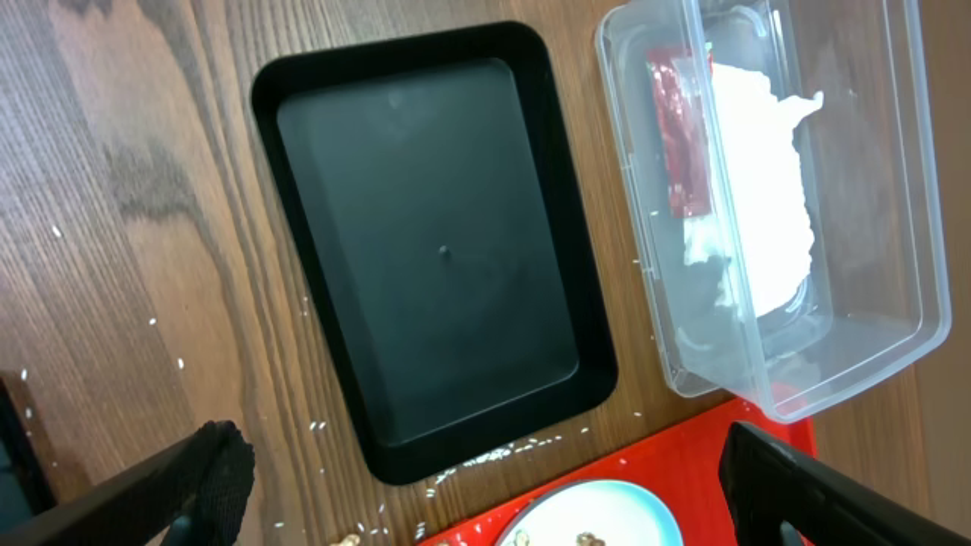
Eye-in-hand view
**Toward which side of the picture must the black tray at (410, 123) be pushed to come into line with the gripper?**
right

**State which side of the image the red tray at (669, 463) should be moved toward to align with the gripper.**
left

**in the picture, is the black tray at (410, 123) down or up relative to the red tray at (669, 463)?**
up

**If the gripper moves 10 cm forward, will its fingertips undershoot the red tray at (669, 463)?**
yes

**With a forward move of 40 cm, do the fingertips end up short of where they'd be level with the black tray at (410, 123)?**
no

